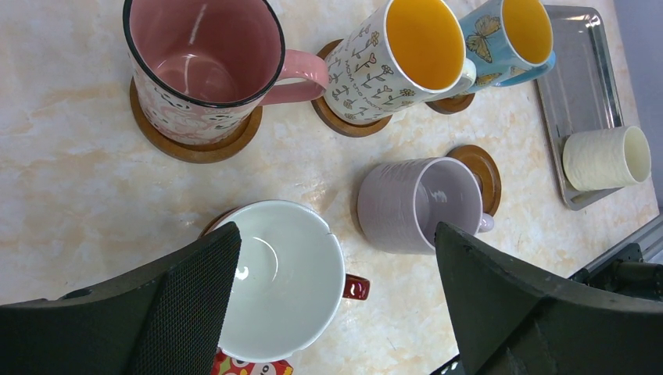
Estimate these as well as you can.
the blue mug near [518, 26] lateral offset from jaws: Right 19.8 centimetres.
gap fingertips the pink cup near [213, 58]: 22.1 centimetres.
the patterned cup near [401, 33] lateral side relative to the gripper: Right.
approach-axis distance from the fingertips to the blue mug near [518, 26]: 28.9 centimetres.
